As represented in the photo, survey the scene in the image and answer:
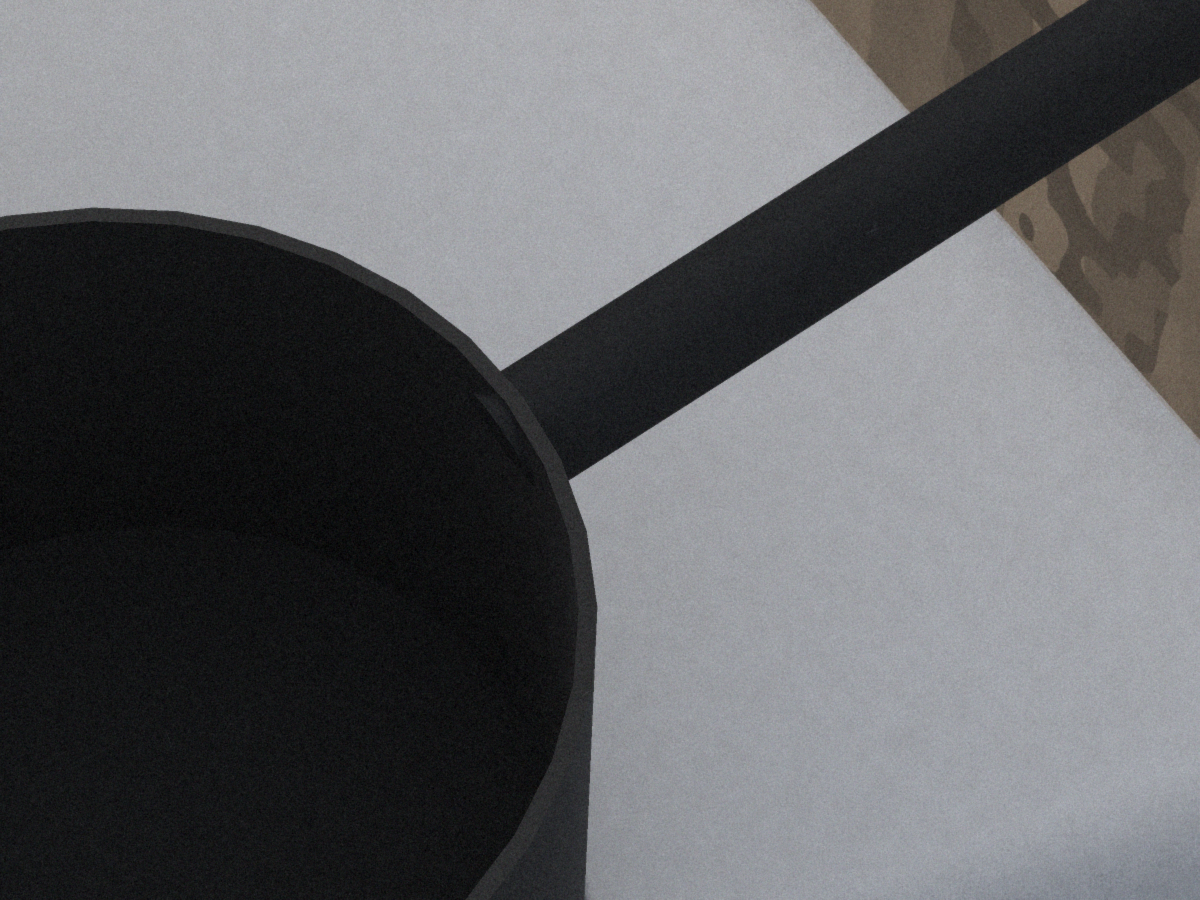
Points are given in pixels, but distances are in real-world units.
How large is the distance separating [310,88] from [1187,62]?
218 mm

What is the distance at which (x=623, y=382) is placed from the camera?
59.9 cm

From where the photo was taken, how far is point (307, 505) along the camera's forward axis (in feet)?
2.219

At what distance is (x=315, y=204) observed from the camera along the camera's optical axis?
0.744m

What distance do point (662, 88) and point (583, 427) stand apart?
18.0 cm

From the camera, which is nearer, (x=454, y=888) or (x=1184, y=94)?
(x=454, y=888)

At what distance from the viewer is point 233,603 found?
2.237 feet

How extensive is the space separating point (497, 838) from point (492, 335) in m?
0.118

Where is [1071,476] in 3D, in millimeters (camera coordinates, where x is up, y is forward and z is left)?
(-5, 704, -93)

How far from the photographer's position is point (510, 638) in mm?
653

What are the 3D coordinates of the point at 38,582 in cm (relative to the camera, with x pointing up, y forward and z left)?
(-2.5, 68.5, 10.7)

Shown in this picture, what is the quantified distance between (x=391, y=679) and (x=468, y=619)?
0.019 metres

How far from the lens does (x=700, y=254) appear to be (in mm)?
608

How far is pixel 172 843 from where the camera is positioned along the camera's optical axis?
2.140 feet

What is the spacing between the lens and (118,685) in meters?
0.672

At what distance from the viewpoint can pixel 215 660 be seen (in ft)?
2.213

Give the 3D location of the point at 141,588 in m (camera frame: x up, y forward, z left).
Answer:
(-0.026, 0.684, 0.088)

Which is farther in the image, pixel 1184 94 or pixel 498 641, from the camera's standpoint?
pixel 1184 94

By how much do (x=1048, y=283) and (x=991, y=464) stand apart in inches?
1.86

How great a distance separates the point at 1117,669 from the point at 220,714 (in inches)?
6.67
